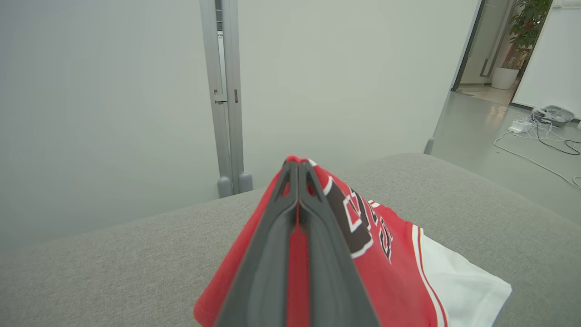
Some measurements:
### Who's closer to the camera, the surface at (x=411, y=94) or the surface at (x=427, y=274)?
the surface at (x=427, y=274)

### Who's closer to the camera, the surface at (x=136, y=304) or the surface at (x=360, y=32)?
the surface at (x=136, y=304)

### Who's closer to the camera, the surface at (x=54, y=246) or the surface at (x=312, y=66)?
the surface at (x=54, y=246)

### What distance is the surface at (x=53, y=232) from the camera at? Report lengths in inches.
20.8 in

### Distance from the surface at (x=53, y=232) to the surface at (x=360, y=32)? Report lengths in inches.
39.9 in

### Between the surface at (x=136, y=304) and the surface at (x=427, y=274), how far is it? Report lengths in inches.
13.1 in

